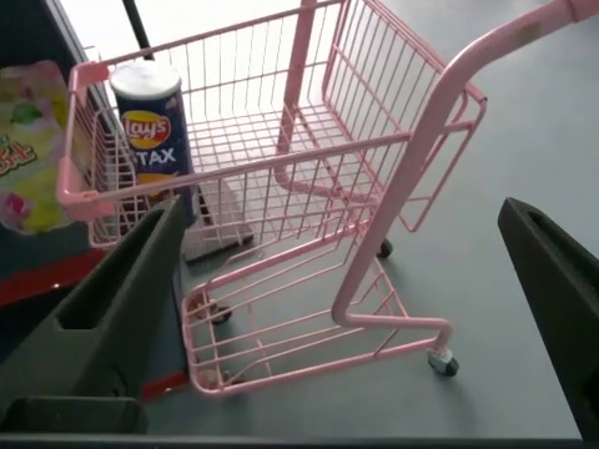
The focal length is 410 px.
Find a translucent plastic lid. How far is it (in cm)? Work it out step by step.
Position in the image: (145, 80)
Edges: (110, 79), (180, 79)
Span in the image = 180 - 110 = 70 px
Physical span ≈ 6.5 cm
Depth = focal length × physical span / span in the image = 410 × 6.5 / 70 = 38.1 cm
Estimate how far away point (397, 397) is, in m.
1.02
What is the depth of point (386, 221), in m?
0.51
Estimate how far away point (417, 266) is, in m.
1.25
